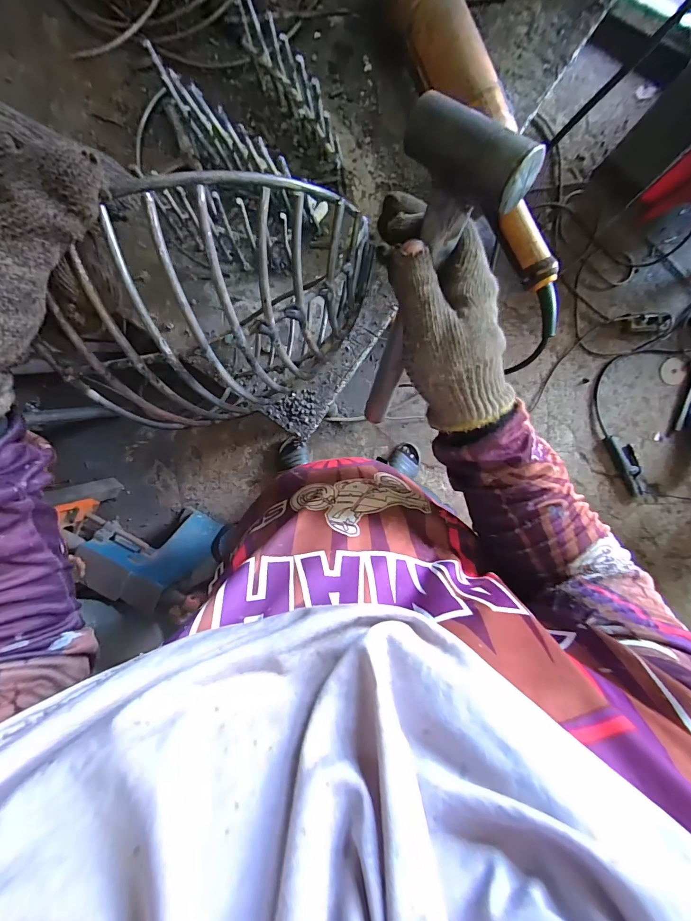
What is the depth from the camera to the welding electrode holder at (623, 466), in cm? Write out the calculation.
Edges: (611, 435), (639, 496)
Real size parallel to the image plane ~ 23.7 cm
Apparent size = sqrt((639 - 611)**2 + (496 - 435)**2) = 67 px
Focal length ~ 380 px
Depth = focal length * real size / apparent size = 380 * 23.7 / 67 = 134.4 cm
